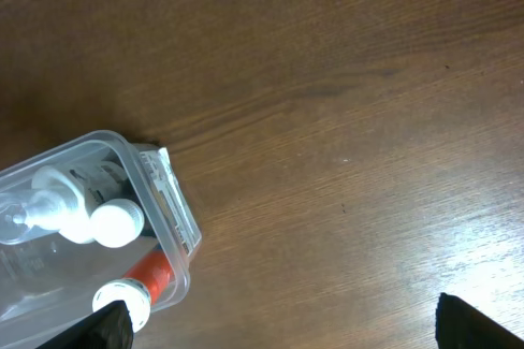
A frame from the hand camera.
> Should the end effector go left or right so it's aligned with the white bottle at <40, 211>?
left
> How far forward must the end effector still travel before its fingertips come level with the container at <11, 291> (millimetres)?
217 millimeters
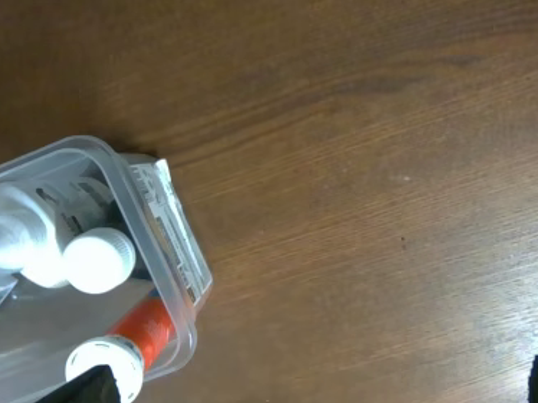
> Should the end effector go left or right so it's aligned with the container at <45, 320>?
left
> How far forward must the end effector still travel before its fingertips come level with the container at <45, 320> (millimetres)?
219 millimeters
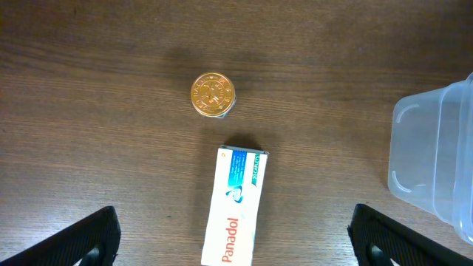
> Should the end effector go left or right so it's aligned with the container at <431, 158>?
right
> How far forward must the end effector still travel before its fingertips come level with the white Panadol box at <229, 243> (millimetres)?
90 millimeters
